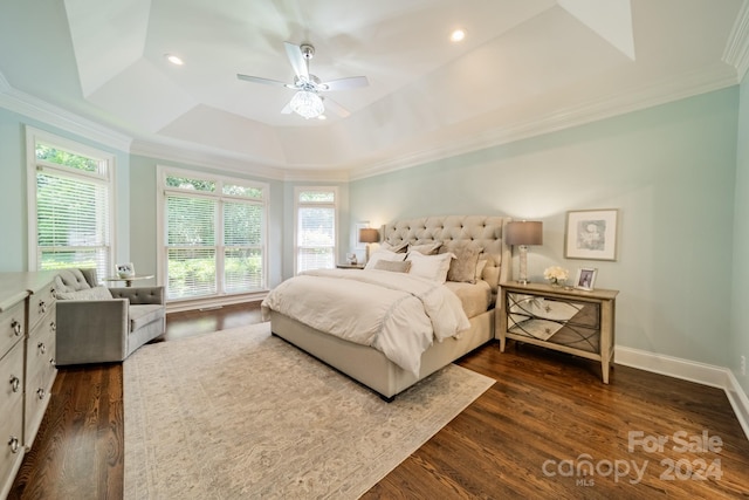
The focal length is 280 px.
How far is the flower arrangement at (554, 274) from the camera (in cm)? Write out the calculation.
Edge pixels: (543, 275), (568, 275)
True size: about 26.2 cm
Size in pixels = 568 - 543 = 25 px
Depth = focal length * true size / size in pixels = 280 * 26.2 / 25 = 293.4 cm
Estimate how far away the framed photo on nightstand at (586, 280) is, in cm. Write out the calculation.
Edge pixels: (588, 268), (584, 290)
True size: about 23.4 cm
Size in pixels = sqrt((588 - 584)^2 + (290 - 268)^2) = 22 px
Depth = focal length * true size / size in pixels = 280 * 23.4 / 22 = 297.8 cm
